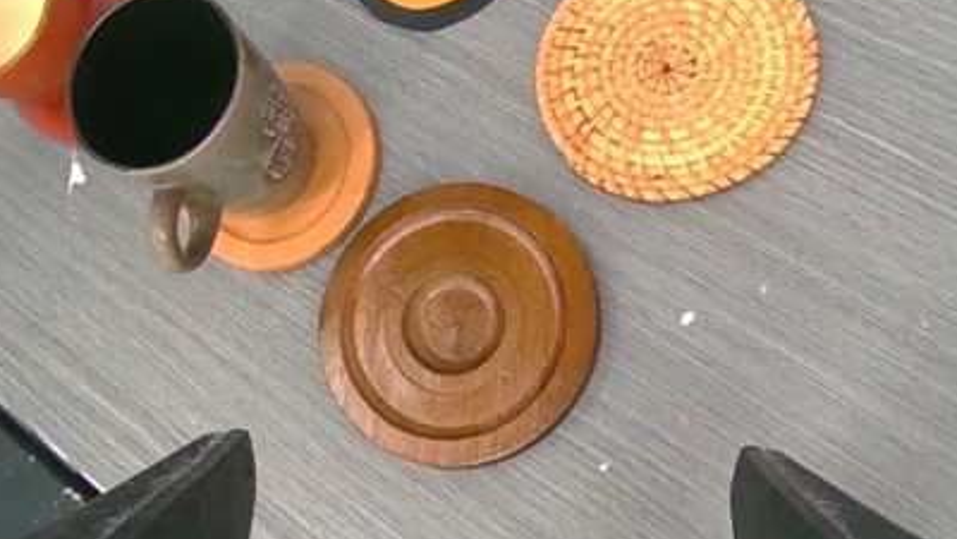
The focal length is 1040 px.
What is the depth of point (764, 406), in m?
0.37
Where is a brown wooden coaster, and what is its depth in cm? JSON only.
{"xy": [458, 300], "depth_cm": 39.6}
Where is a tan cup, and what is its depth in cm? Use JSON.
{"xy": [178, 94], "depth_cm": 38.4}
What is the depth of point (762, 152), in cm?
38.0
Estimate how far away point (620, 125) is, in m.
0.40
